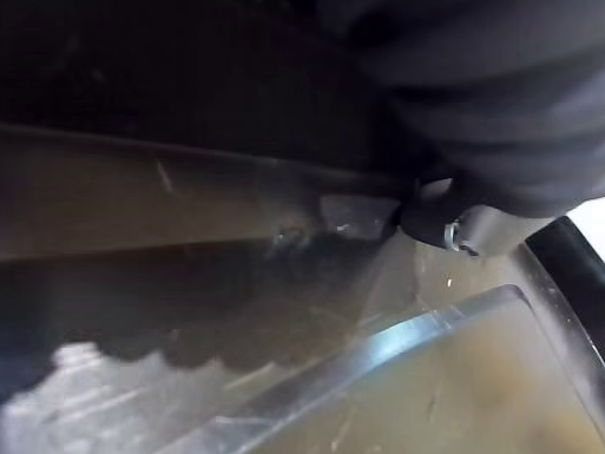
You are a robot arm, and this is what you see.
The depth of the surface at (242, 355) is 7 cm.
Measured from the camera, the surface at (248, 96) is 9 cm away.
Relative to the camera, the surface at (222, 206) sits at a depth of 9 cm.
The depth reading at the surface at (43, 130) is 7 cm.
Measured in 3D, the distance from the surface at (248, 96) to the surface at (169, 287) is 5 cm.
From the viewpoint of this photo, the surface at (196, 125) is 8 cm away.
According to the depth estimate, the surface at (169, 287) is 7 cm from the camera.
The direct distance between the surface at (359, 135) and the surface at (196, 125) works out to 5 cm.
